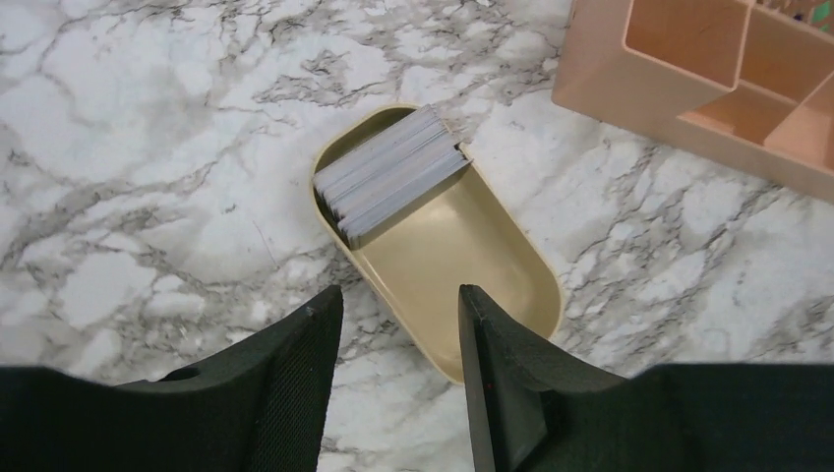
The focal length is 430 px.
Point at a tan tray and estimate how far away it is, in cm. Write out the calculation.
Pixel: (449, 243)
Opposite edges: (377, 294), (500, 205)
Span in the image = √((500 - 377)² + (294 - 205)²) = 152 px
Actual span ≈ 10.5 cm
Distance = focal length · actual span / span in the image = 430 · 10.5 / 152 = 29.7 cm
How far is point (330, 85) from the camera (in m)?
0.308
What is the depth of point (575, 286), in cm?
33.5
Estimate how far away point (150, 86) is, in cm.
28.5
